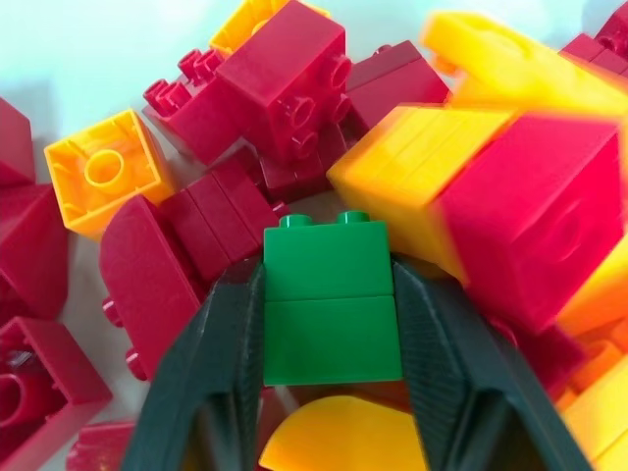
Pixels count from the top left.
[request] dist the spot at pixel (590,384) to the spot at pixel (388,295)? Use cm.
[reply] Somewhere around 5.0 centimetres.
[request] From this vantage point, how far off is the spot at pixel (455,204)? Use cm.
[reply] It's 7.5 centimetres away.
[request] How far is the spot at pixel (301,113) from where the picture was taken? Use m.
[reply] Roughly 0.108 metres.
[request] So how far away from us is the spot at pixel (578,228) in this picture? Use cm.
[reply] Estimated at 7.2 centimetres.
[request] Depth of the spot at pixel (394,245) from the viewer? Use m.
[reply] Roughly 0.099 metres from the viewpoint.
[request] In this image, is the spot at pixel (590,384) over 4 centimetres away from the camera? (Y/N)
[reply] Y
